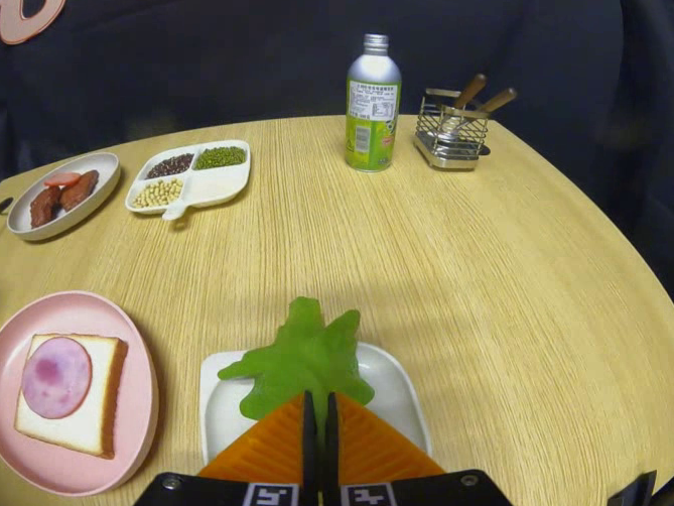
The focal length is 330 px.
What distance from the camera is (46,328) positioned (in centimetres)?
21.0

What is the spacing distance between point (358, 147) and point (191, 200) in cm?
21.9

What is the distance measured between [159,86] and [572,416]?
0.861 meters

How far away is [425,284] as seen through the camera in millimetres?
282

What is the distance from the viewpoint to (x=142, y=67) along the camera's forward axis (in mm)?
491

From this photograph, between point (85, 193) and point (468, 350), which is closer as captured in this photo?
point (468, 350)

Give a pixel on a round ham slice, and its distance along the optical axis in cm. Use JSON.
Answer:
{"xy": [56, 377], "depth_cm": 16.9}

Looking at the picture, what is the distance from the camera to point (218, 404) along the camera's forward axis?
19.1cm

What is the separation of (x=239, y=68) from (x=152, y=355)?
0.612 meters

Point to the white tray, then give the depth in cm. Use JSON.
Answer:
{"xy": [394, 385], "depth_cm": 20.3}

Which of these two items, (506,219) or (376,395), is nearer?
(376,395)

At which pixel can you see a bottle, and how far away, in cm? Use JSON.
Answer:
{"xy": [372, 103], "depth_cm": 35.4}

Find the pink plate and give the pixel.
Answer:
(66, 471)

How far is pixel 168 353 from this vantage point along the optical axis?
22.4 cm

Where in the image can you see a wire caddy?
(452, 131)

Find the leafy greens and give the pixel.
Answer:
(301, 358)

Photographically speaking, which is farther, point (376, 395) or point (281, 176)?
point (281, 176)

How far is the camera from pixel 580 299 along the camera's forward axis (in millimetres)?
264

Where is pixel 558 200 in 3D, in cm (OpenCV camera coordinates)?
(32.5, -9.1, 40.0)

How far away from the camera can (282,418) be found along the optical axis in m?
0.111

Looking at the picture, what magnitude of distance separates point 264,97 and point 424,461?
70.5cm

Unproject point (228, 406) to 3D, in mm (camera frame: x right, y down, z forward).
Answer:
(-72, 118, 191)

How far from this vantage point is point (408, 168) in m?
0.438
